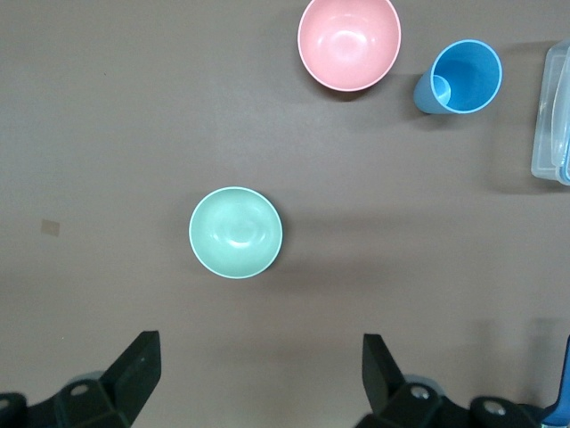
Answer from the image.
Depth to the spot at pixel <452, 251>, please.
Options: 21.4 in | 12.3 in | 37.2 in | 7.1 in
21.4 in
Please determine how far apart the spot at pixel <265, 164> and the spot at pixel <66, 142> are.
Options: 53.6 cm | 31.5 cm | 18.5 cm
31.5 cm
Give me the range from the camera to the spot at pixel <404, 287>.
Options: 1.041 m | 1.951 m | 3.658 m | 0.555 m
0.555 m
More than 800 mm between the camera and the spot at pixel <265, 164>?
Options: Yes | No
No
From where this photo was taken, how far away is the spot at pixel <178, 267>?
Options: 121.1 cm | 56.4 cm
56.4 cm
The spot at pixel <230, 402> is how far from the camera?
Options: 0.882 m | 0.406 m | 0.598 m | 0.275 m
0.598 m
